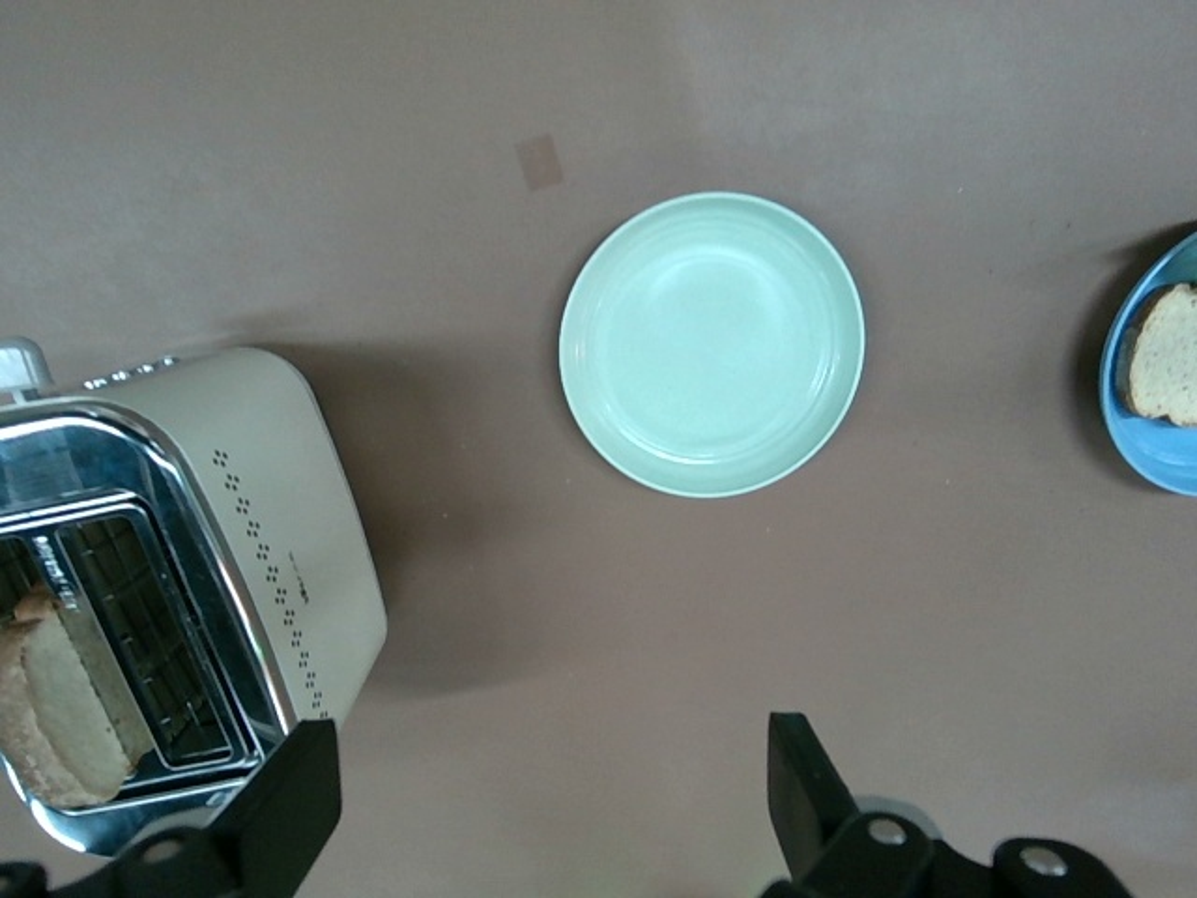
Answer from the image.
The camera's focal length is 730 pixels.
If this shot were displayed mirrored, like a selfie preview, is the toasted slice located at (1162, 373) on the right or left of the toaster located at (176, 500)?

left

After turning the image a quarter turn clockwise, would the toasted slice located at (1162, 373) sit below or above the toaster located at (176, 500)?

below

